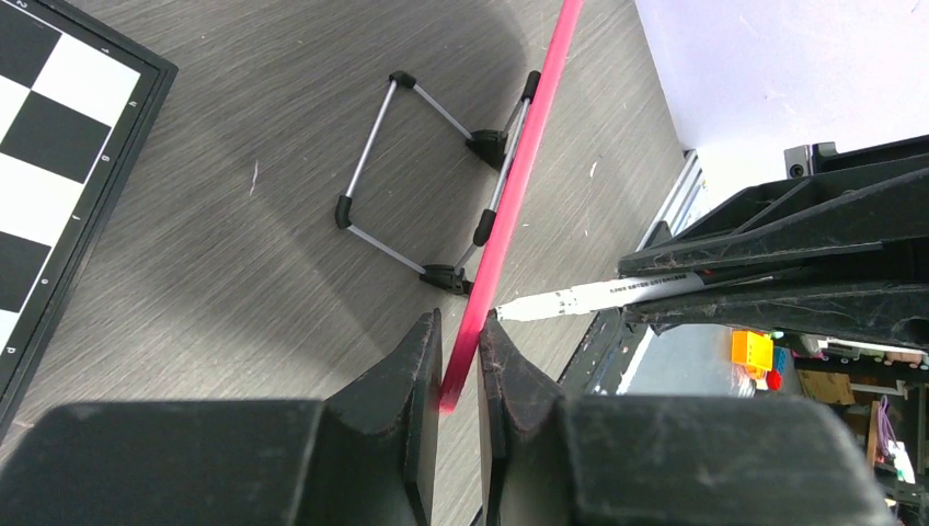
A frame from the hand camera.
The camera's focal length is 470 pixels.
fingers to the board at pixel (85, 82) forward along the approach axis - 15 cm
lateral gap from the fingertips to the board at pixel (85, 82) - left: 20 cm
